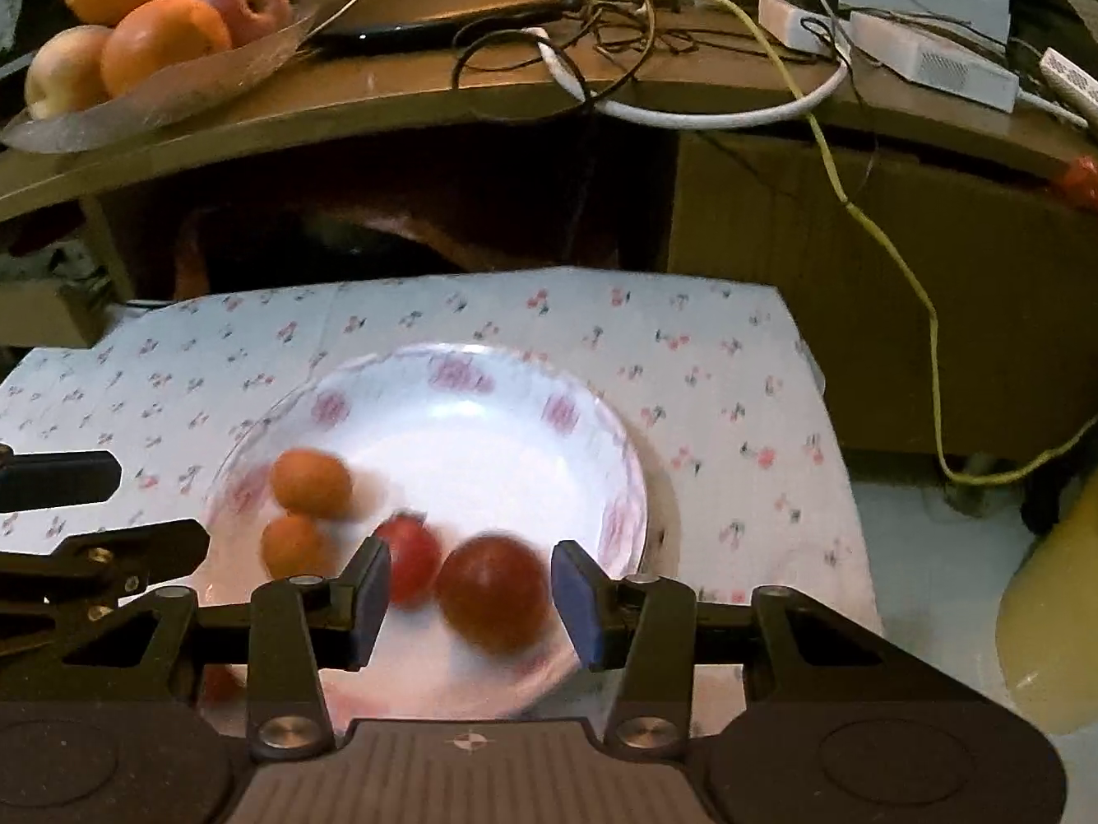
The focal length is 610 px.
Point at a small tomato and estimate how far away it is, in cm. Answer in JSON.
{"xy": [408, 559], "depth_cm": 21.9}
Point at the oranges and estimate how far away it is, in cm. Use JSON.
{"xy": [309, 481], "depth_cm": 23.7}
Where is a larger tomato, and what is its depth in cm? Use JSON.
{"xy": [494, 592], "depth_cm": 19.1}
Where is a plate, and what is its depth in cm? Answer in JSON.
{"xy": [552, 394], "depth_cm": 26.6}
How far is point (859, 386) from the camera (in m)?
0.374
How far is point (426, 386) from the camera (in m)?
0.291
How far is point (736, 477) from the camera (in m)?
0.252
